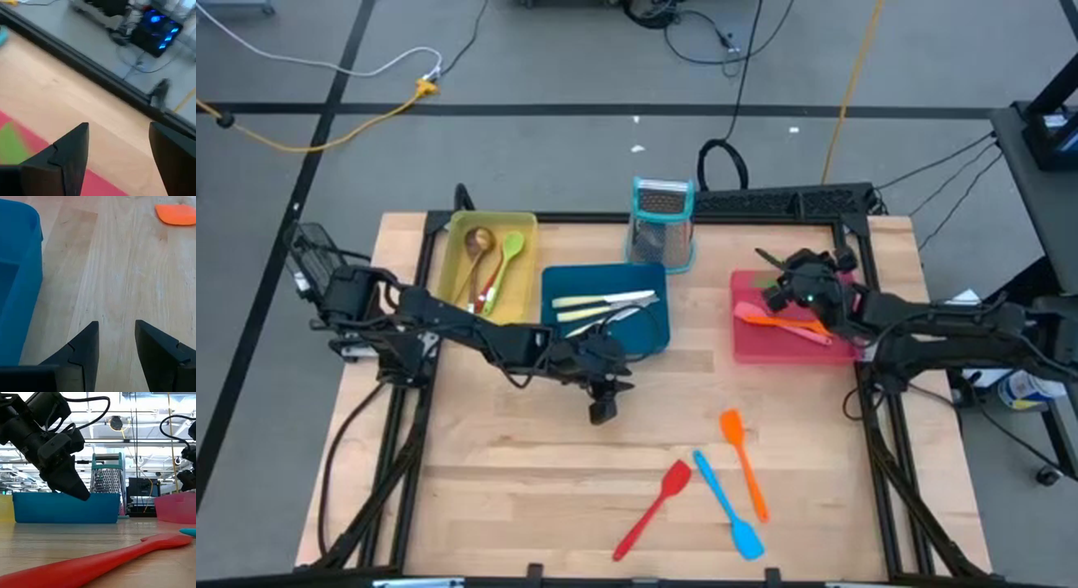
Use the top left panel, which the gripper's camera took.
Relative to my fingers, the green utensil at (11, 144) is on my left.
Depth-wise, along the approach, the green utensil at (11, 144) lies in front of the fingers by 5.4 centimetres.
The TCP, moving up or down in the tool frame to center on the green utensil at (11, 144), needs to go 5.0 centimetres down.
